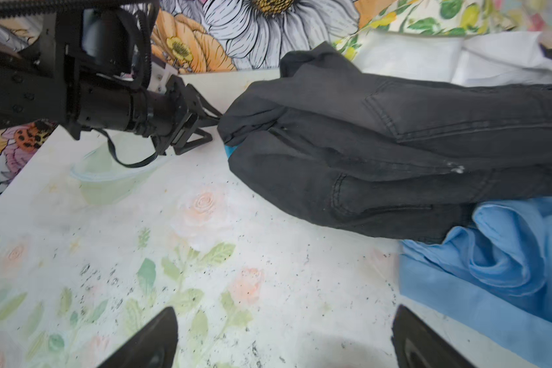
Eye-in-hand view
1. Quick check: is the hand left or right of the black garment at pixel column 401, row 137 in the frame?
left
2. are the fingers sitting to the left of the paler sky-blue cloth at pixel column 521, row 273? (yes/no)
yes
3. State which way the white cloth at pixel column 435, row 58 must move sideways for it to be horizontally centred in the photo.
left
